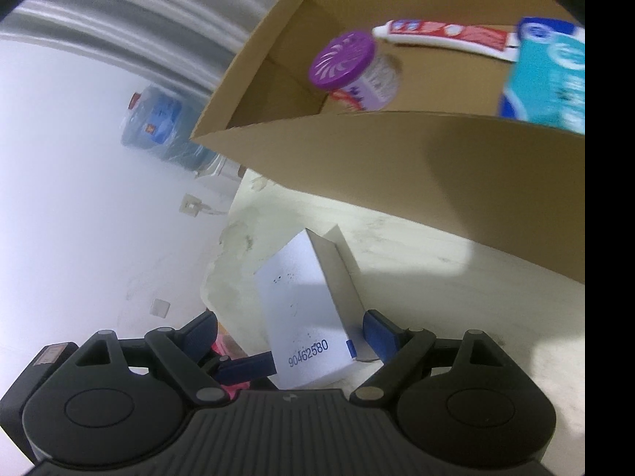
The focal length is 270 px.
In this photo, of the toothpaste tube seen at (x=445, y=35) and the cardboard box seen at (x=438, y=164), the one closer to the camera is the cardboard box.
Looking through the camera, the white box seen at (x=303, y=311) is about 149 mm away.
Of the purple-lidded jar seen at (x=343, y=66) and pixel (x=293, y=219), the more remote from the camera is pixel (x=293, y=219).
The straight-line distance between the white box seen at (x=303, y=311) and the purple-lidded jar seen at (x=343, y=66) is 186 mm.
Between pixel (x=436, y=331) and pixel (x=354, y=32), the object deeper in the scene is pixel (x=354, y=32).
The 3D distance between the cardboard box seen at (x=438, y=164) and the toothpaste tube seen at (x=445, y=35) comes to 178 mm.
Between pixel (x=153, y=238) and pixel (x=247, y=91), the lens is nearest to pixel (x=247, y=91).
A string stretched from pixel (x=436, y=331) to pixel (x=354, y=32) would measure 249 mm.
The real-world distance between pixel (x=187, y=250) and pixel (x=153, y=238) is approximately 172 mm.
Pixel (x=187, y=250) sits 1172 mm from the camera.
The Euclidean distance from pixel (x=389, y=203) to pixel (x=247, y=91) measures 152 mm.
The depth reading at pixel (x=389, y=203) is 159 mm.
